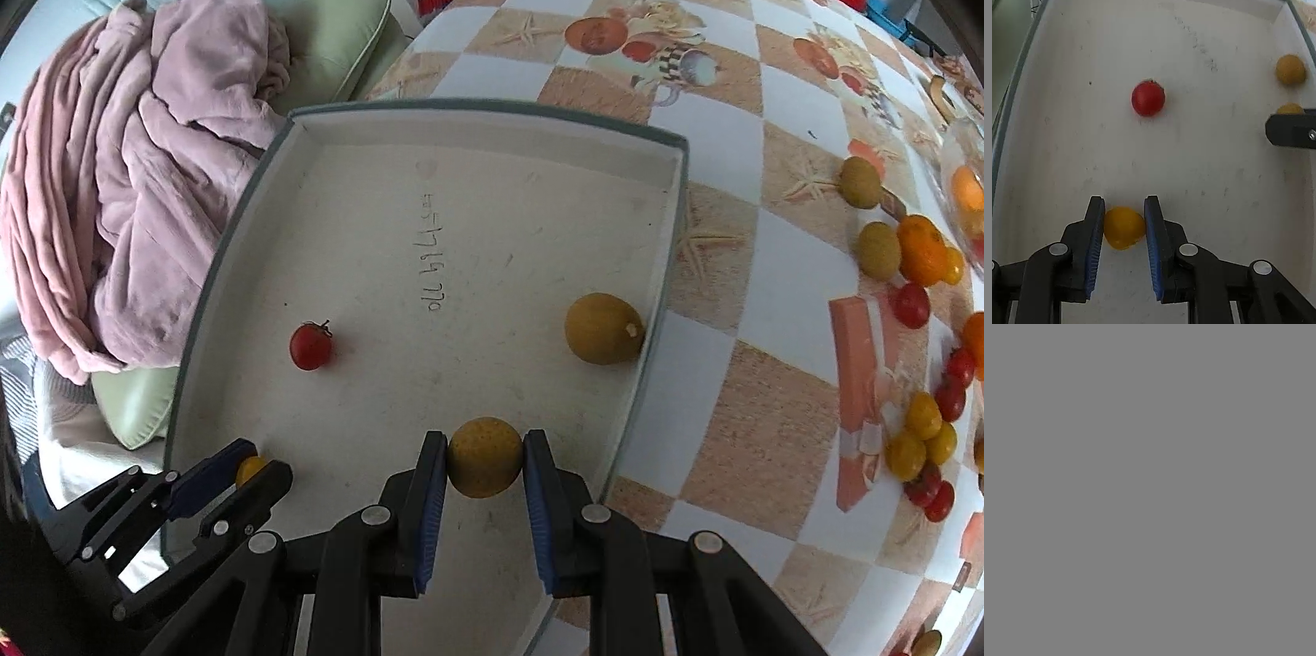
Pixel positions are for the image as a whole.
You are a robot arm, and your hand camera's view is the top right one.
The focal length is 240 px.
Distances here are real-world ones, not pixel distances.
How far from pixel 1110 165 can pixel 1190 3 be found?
0.521 ft

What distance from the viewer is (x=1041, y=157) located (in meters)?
0.133

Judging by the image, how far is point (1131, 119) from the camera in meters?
0.145

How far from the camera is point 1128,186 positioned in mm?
136

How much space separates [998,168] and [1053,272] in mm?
64

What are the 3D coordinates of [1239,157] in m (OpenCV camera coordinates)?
(0.056, -0.002, 0.149)

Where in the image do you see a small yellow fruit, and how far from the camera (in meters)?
(1124, 228), 0.111 meters

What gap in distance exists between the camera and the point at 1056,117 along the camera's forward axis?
0.458 ft

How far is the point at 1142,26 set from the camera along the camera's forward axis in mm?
165

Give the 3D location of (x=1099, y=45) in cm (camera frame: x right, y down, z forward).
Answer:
(-3.8, -8.3, 15.6)

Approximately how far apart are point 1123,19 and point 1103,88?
0.067 meters

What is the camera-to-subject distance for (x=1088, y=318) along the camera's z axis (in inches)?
4.56

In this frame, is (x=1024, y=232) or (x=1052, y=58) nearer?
(x=1024, y=232)

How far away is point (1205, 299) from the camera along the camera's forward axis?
5.7cm

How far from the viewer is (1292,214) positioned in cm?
14.7

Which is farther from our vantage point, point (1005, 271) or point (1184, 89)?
point (1184, 89)

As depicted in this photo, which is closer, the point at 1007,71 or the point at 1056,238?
the point at 1056,238

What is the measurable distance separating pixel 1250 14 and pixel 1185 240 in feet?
0.705
